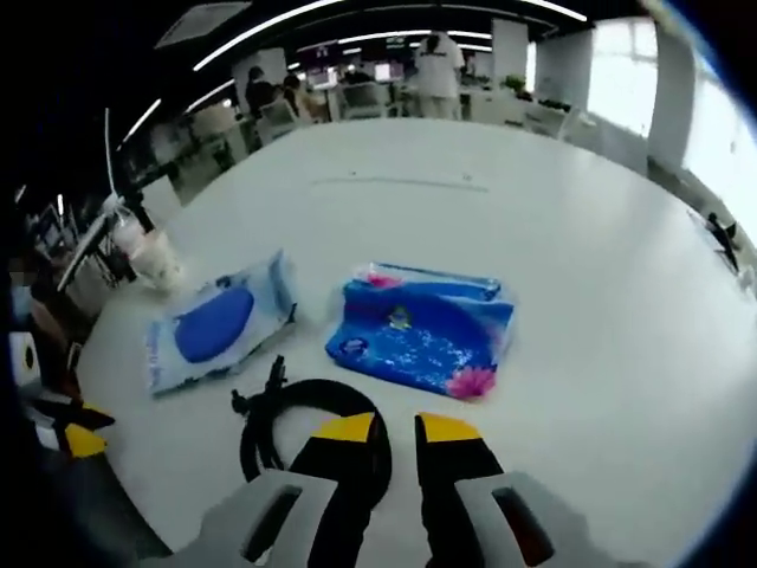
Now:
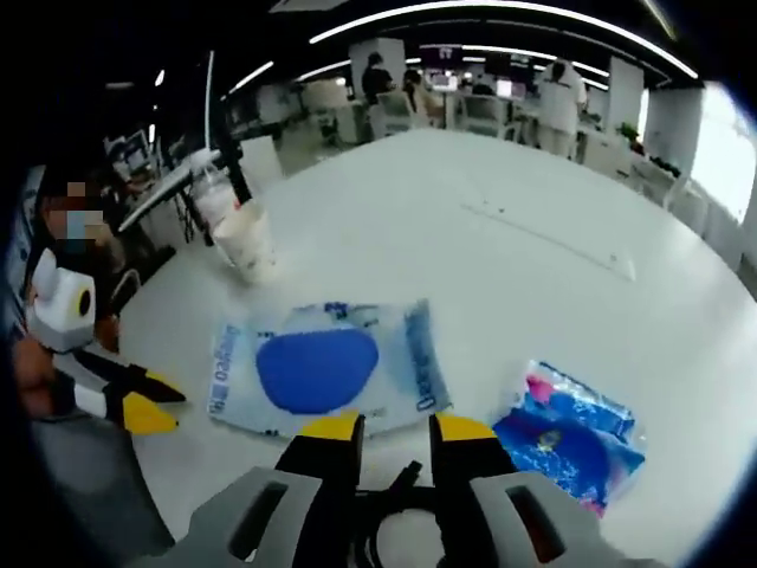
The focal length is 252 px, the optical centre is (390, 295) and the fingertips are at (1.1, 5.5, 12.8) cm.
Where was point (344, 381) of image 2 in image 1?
[232, 324]
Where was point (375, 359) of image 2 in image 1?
[251, 301]
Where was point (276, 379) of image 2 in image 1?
[189, 344]
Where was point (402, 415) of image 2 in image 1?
[269, 330]
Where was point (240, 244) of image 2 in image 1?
[150, 257]
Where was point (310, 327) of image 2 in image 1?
[206, 299]
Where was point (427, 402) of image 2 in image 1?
[284, 314]
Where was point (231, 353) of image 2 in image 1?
[157, 341]
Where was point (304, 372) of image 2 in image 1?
[205, 329]
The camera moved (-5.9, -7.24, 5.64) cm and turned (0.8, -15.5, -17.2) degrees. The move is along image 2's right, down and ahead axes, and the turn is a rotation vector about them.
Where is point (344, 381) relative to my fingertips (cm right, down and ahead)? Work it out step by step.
Match in image 1: (232, 324)
Lens distortion: too large to triangulate
Estimated depth ~ 18.0 cm
Right of the camera ~ -3.4 cm
Down from the camera ~ 6.5 cm
Offset = (right, down, depth) - fingertips = (-3.4, 6.5, 18.0) - (1.1, 5.5, 12.8) = (-4.5, 1.0, 5.2) cm
Would closing now pinch that exact spot? no
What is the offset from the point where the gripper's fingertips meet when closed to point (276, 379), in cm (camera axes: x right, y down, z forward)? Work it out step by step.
Match in image 1: (189, 344)
Lens distortion: too large to triangulate
Estimated depth ~ 18.4 cm
Right of the camera ~ -9.4 cm
Down from the camera ~ 6.9 cm
Offset = (right, down, depth) - fingertips = (-9.4, 6.9, 18.4) - (1.1, 5.5, 12.8) = (-10.5, 1.4, 5.6) cm
Would closing now pinch that exact spot? no
